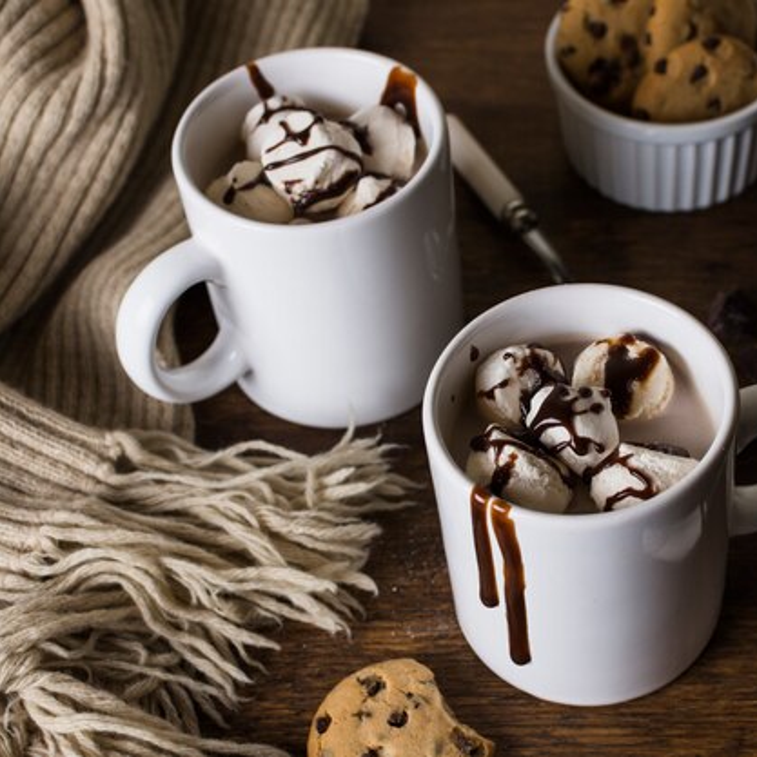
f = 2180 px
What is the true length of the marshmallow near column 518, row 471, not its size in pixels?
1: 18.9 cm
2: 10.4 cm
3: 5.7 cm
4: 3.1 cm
4
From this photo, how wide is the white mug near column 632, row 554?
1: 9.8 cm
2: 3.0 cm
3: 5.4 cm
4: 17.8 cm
1
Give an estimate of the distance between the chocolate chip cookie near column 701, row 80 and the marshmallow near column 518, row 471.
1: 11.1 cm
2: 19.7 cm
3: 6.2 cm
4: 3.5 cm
2
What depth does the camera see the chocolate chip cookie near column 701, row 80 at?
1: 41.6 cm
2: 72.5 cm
2
